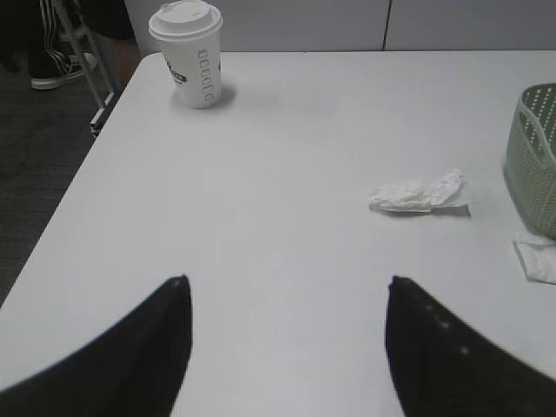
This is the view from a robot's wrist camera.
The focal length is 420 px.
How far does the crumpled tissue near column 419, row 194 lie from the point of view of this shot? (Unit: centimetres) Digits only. 46.3
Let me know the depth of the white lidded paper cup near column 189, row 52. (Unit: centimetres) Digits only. 51.6
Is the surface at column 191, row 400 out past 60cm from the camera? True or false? false
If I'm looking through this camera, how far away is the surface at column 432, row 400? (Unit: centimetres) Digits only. 8.8
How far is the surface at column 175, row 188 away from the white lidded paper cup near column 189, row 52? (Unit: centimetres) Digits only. 16.6
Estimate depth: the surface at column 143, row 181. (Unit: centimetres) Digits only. 50.3
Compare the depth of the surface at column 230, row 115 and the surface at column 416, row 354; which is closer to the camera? surface at column 416, row 354
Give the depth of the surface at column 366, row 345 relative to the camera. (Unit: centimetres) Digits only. 36.3
